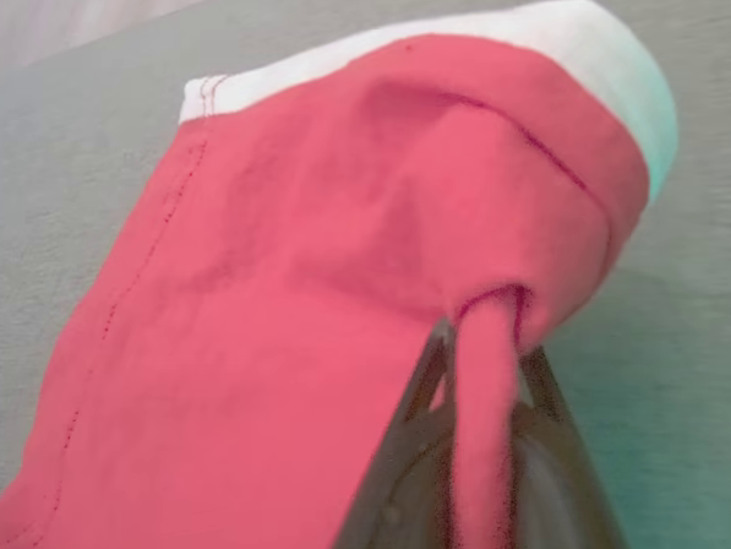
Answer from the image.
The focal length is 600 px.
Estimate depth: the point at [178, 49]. 34.7 centimeters
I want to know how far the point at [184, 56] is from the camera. 33.8 centimeters
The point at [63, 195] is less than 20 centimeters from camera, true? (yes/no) no
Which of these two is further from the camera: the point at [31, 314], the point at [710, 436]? the point at [31, 314]
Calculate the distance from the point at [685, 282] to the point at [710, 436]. 4.2 centimeters
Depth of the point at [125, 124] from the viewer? 32.9 centimeters
